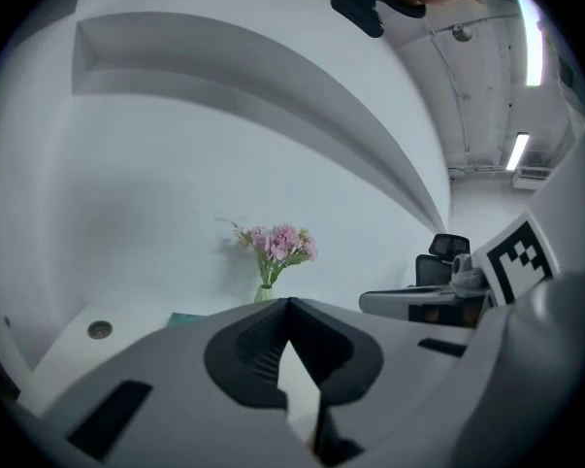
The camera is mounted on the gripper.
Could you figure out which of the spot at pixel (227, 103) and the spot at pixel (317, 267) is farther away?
spot at pixel (317, 267)
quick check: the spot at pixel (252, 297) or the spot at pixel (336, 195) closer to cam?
spot at pixel (252, 297)
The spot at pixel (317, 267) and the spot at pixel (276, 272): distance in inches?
8.6
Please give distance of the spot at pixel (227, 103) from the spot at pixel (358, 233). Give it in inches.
27.1
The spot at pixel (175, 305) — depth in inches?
11.7
